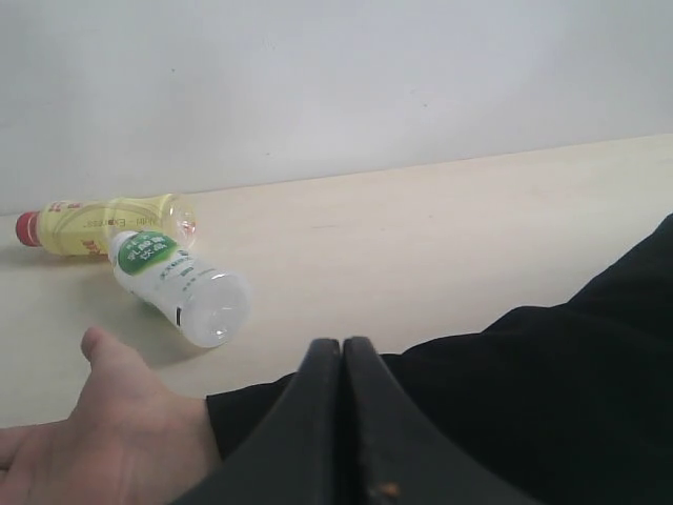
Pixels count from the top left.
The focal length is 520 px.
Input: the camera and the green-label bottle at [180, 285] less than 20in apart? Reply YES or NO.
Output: YES
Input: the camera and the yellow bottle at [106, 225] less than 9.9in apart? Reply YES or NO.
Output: NO
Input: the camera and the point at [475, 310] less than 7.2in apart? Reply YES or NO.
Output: NO
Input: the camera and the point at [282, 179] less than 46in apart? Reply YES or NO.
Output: YES
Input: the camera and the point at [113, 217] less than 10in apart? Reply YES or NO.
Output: NO
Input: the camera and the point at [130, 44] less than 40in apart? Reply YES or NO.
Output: YES
